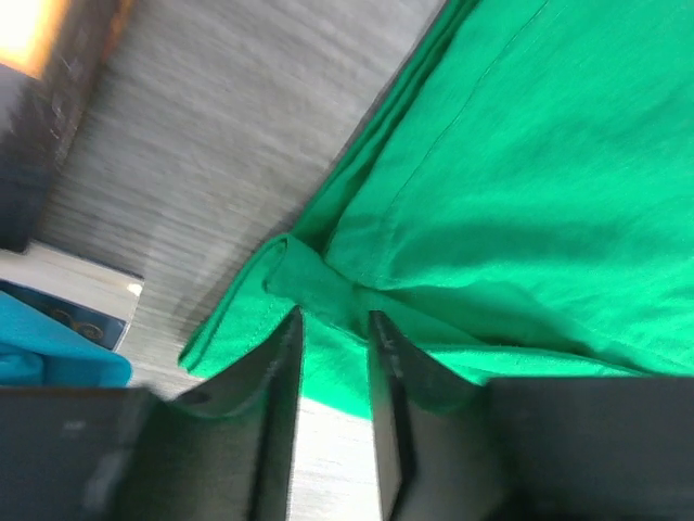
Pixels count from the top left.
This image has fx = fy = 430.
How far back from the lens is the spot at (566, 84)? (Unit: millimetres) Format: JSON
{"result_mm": 135}

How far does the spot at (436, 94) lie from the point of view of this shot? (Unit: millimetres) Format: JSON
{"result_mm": 133}

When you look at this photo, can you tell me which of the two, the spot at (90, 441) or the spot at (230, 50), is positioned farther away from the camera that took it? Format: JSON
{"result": "spot at (230, 50)"}

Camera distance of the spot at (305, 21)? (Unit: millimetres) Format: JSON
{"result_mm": 116}

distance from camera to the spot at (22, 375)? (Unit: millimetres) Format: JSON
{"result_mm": 116}

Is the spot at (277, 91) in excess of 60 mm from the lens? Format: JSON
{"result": true}

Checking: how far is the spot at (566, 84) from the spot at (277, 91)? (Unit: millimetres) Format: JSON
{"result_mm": 92}

